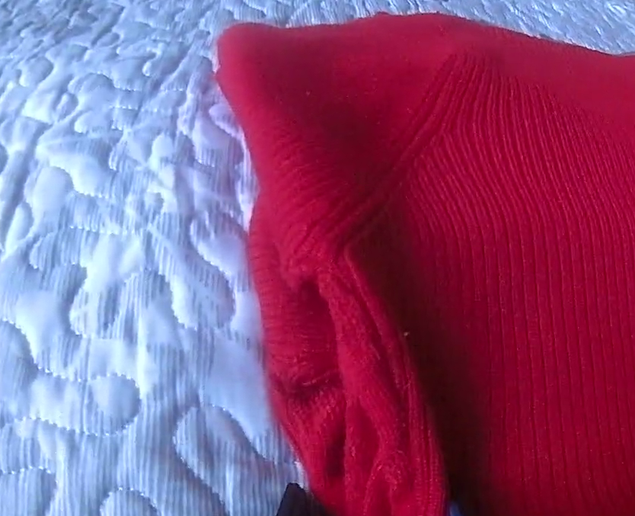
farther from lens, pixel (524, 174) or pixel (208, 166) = pixel (208, 166)
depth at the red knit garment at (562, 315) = 12.2 cm
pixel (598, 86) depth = 19.0 cm
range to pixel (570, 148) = 15.5 cm
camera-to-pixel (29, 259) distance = 14.0 cm
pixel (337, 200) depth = 11.7 cm
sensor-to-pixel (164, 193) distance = 15.9 cm
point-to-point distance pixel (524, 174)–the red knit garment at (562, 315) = 5.0 cm
